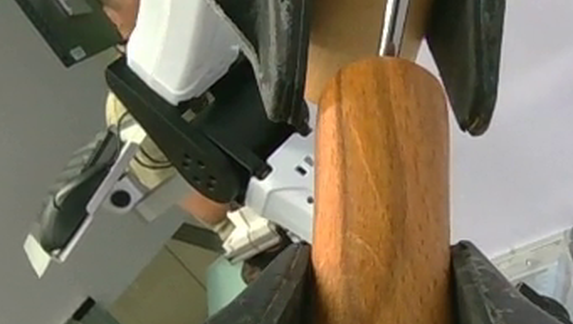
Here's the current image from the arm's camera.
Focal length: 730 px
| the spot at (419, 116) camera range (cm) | 14 |
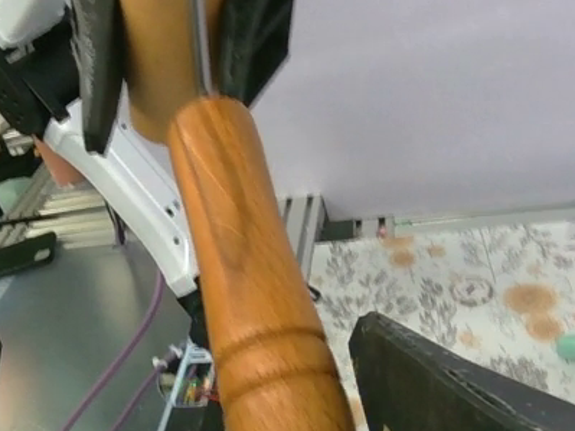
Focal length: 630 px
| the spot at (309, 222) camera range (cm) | 85 |
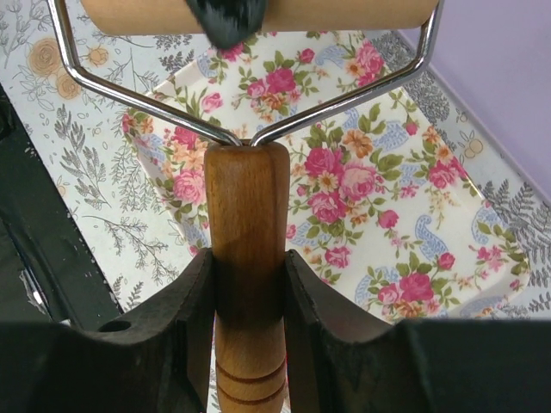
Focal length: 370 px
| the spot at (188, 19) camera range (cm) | 10 |
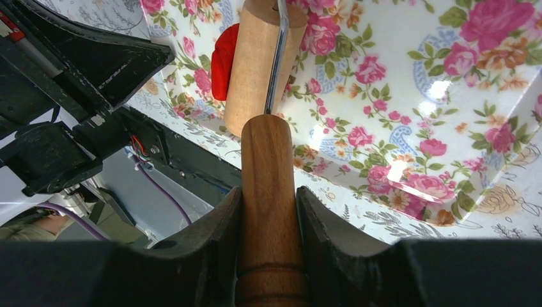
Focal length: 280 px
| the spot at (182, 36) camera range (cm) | 26 |
